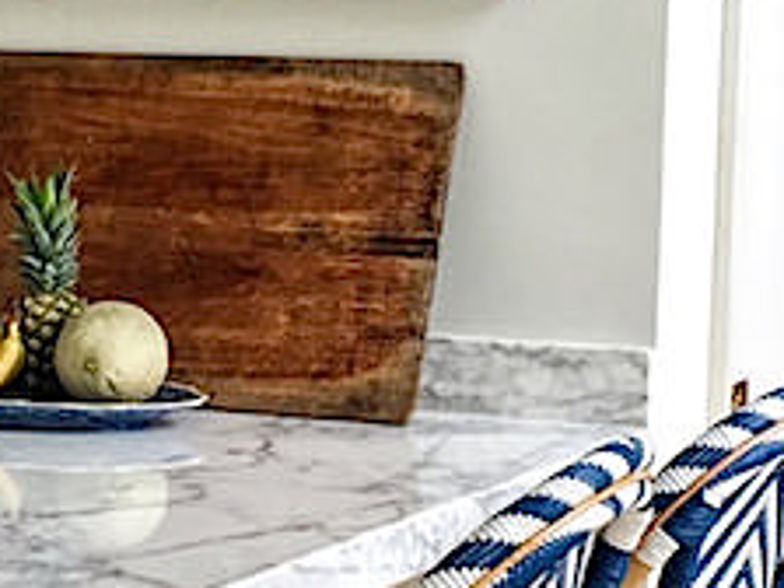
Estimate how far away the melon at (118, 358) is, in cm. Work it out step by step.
Opposite edges: (53, 354), (169, 353)
Physical size ≈ 14.0 cm
Size in the image = √((169 − 53)² + (354 − 353)²) = 116 px
Focal length ≈ 2350 px
Distance from the camera = focal length × physical size / size in the image = 2350 × 14.0 / 116 = 283.6 cm
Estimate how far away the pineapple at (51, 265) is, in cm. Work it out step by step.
Opposite edges: (41, 172), (52, 385)
Physical size ≈ 26.9 cm
Size in the image = √((52 − 41)² + (385 − 172)²) = 213 px
Distance from the camera = focal length × physical size / size in the image = 2350 × 26.9 / 213 = 296.8 cm
